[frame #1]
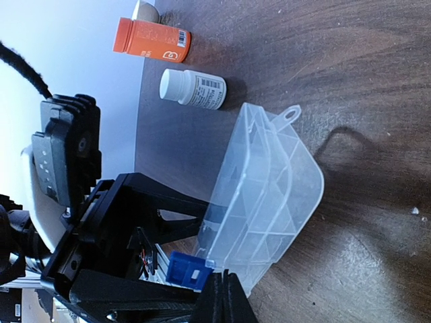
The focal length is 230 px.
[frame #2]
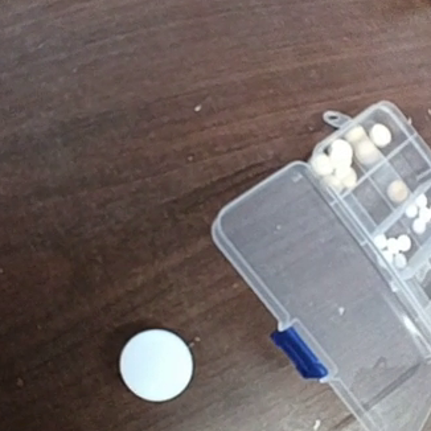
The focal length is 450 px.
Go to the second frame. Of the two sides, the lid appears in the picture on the right.
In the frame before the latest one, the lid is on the left.
